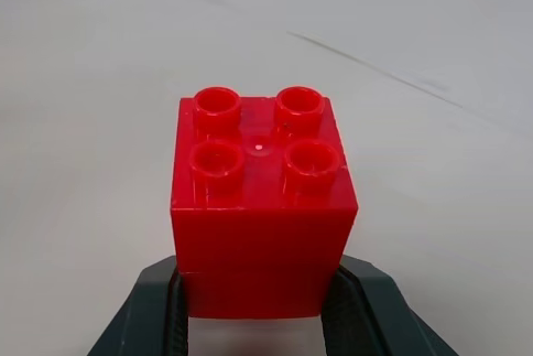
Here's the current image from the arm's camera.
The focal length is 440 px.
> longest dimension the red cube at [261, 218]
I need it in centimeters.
4.6 cm
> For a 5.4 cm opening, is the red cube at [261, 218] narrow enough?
yes
